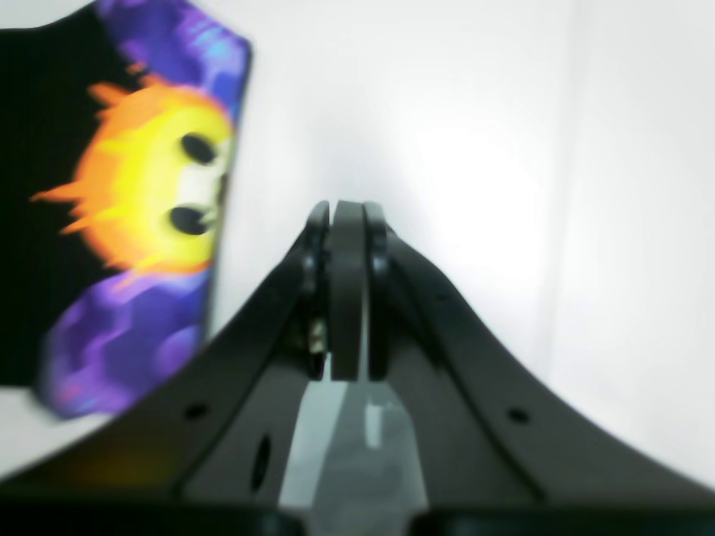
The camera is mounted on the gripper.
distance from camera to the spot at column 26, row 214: 8.5in
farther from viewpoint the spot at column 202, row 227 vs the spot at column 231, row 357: the spot at column 202, row 227
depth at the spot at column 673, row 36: 7.3in
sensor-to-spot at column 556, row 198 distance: 7.4in
